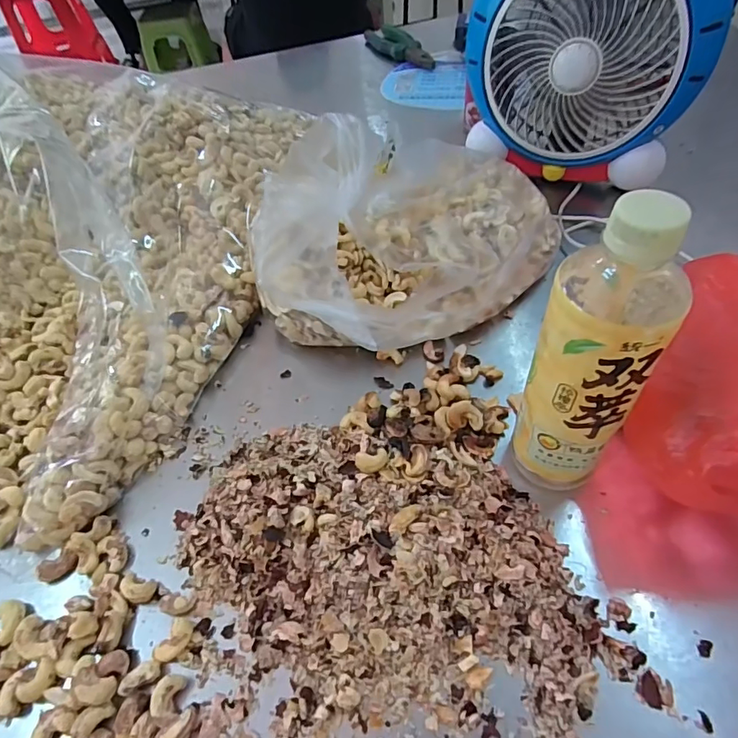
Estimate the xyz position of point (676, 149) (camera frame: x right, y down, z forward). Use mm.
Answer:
(395, -283, 628)

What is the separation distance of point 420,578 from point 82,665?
21.0 centimetres

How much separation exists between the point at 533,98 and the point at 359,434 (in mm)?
429

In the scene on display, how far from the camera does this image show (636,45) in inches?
18.60

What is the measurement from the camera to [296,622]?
11.89 inches

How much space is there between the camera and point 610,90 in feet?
1.653

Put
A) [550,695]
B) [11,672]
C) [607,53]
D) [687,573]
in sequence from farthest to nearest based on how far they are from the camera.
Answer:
[607,53], [687,573], [11,672], [550,695]

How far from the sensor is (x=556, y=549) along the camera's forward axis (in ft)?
1.064

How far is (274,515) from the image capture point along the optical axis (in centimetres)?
33.5

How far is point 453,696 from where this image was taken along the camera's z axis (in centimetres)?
28.0

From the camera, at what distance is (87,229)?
0.408 meters

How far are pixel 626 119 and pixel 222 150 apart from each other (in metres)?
0.444

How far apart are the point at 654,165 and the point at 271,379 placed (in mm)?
475

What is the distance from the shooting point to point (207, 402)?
0.435 meters

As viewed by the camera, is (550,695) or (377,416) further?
(377,416)

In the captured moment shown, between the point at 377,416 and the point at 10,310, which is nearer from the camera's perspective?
the point at 377,416

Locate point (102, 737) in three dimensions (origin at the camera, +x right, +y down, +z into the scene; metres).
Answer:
(-0.154, 0.213, 0.282)

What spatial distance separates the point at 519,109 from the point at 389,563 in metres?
0.507

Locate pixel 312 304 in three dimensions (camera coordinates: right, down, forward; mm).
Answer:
(-44, -50, 378)

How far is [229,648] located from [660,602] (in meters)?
0.271

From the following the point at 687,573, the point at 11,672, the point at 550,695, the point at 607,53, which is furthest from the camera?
the point at 607,53

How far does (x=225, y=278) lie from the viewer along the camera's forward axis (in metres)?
0.483

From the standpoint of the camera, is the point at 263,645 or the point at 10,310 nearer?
the point at 263,645
